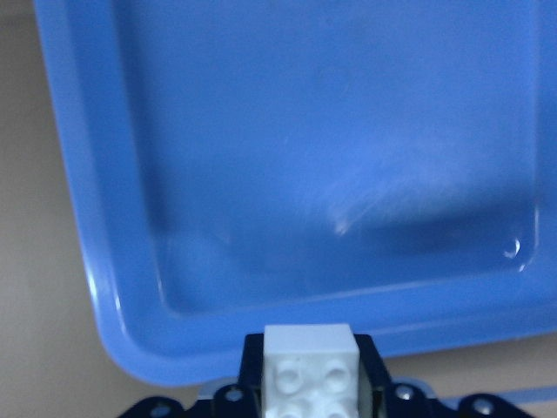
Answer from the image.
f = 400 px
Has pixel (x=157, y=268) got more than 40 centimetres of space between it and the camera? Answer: No.
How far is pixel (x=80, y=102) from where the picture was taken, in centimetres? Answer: Approximately 19.9 centimetres.
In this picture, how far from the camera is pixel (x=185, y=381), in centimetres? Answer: The camera is 22.4 centimetres from pixel (x=185, y=381).
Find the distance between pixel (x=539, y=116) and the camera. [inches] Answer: 8.5 inches, roughly.
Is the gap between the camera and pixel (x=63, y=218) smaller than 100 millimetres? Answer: No.
